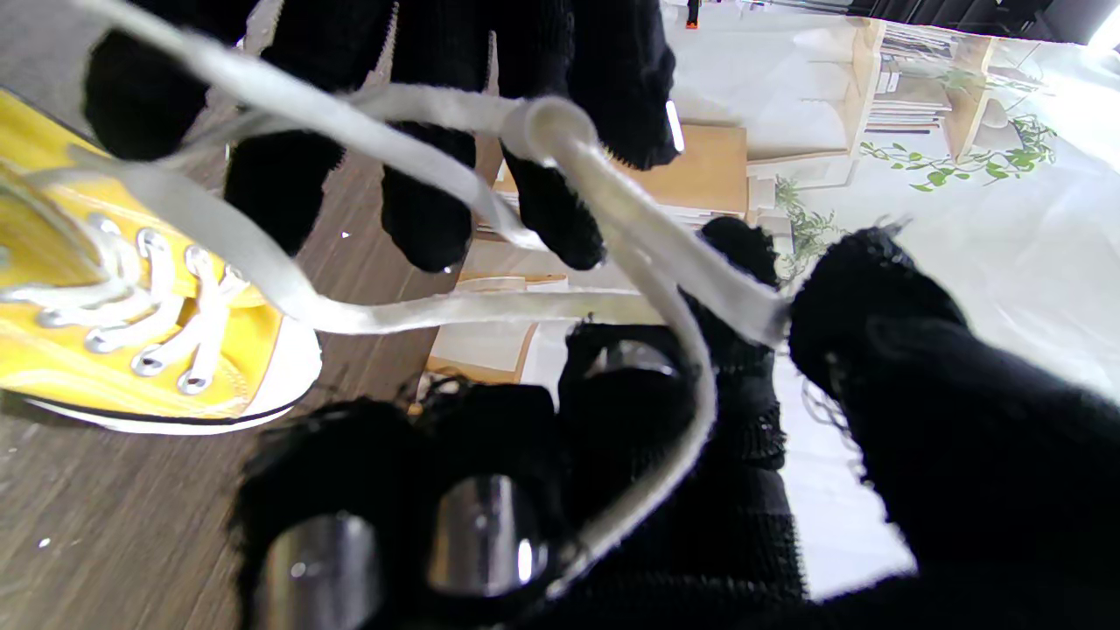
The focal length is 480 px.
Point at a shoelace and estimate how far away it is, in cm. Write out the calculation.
Location: (129, 313)
Edges: (97, 353), (156, 232)
Apparent span = sqrt((156 - 97)^2 + (353 - 232)^2) = 135 px
Real span ≈ 4.1 cm
Distance = focal length * real span / apparent span = 480 * 4.1 / 135 = 14.6 cm
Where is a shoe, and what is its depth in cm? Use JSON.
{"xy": [150, 346], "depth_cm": 15.5}
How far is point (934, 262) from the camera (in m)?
0.588
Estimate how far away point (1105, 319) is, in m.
0.531
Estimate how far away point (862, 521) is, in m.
0.421
